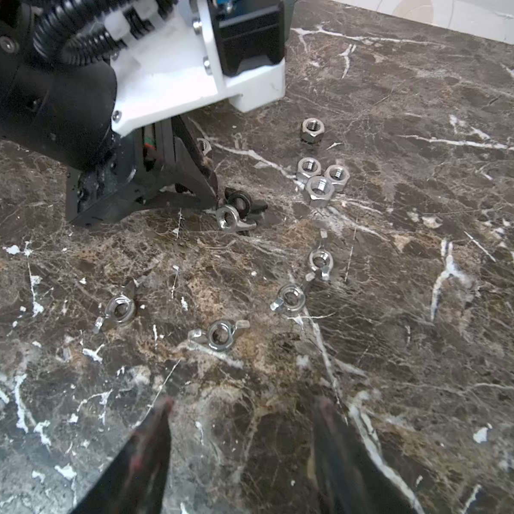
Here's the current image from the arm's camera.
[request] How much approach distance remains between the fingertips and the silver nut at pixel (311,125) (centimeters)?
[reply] 25 centimeters from the fingertips.
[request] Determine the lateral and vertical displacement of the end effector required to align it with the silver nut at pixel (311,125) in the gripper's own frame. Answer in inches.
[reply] It's 3 inches to the right and 3 inches up in the gripper's frame.
